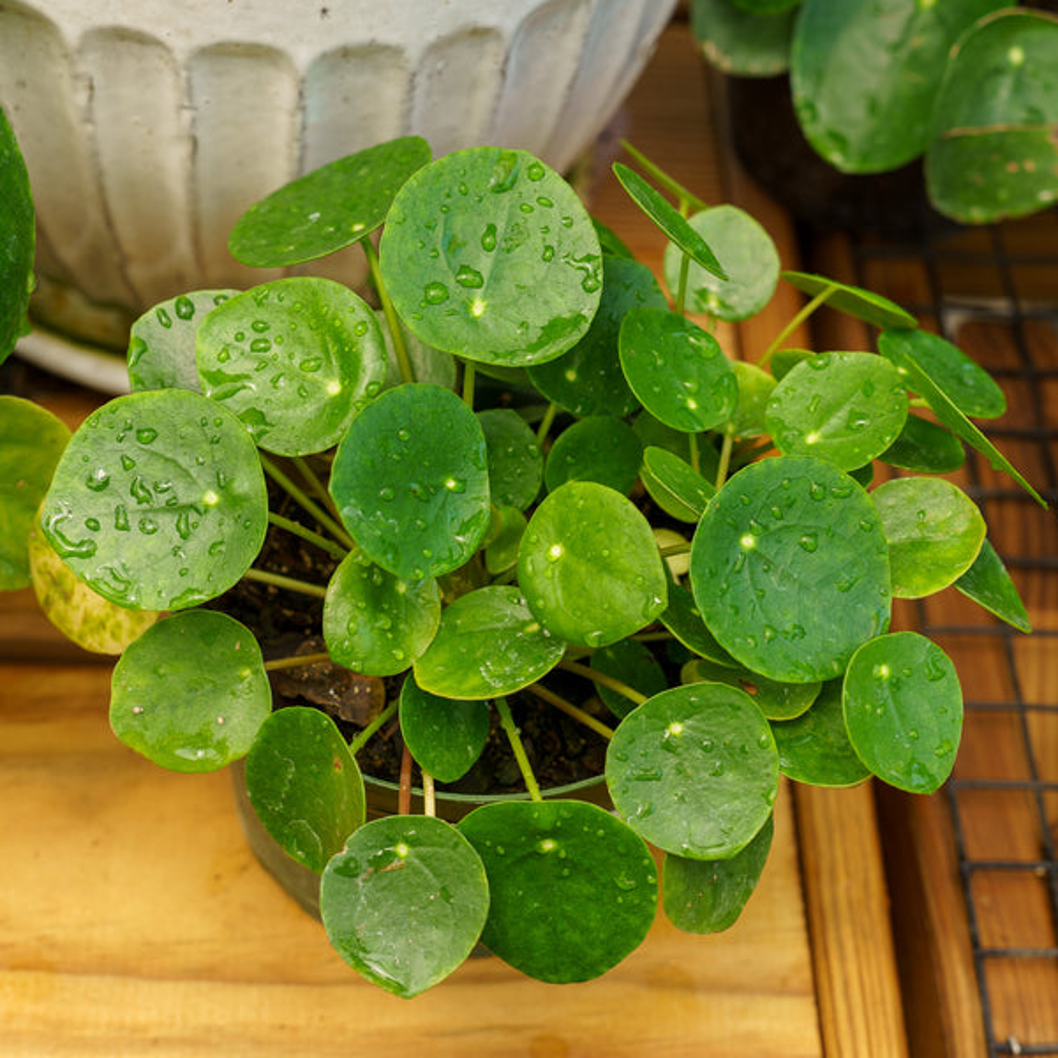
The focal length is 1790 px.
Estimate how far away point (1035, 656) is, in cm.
68.3
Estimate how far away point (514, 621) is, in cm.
46.4
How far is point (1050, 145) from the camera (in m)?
0.689
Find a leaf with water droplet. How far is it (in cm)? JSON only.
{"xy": [503, 267], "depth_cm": 45.5}
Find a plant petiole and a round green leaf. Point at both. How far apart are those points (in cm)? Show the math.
Plant petiole: at (517, 748), depth ≈ 47.6 cm
Round green leaf: at (157, 501), depth ≈ 43.8 cm
Offset in the image plane ≈ 10.9 cm
Depth offset = 47.6 − 43.8 = 3.8 cm
Distance = √(offset in the image plane² + depth offset²) = √(10.9² + 3.8²) = 11.5 cm
